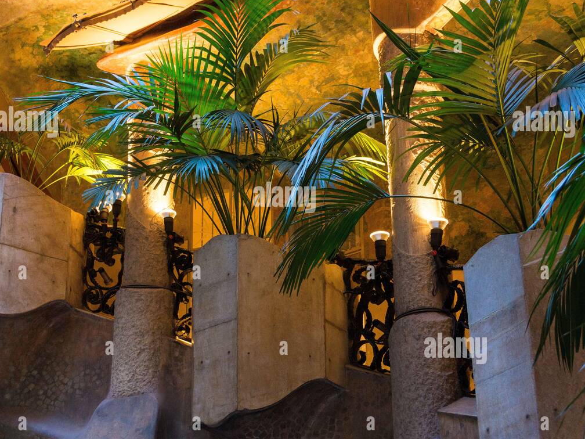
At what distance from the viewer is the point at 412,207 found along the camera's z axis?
5.67m

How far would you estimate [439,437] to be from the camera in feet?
16.7

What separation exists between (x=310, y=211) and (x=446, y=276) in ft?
4.12

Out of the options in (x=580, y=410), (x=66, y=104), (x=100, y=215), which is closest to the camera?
(x=580, y=410)

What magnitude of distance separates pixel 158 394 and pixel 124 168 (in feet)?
5.51

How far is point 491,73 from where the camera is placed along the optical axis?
13.2ft

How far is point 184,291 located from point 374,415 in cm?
183

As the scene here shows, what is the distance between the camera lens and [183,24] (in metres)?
7.61

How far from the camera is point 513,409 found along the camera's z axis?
12.2ft

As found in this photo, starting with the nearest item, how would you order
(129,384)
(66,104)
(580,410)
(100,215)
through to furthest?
(580,410)
(66,104)
(129,384)
(100,215)

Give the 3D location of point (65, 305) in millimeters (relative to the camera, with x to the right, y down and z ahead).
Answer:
(-1765, 667, 7043)

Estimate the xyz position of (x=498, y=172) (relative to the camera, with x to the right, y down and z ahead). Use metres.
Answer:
(2.10, -0.48, 9.30)

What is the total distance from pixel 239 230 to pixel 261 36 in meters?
1.25

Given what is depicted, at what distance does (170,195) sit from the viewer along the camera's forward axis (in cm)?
718

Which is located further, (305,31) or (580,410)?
(305,31)

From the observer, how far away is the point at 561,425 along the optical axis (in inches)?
138

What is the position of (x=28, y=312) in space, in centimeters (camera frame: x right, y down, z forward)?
(-198, 69, 676)

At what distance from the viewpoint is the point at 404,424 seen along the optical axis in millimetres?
5261

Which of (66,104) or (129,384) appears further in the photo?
(129,384)

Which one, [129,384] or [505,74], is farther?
[129,384]

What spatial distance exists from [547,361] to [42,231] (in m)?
4.51

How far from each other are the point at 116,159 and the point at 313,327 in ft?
8.57

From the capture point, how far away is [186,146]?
5.59 m
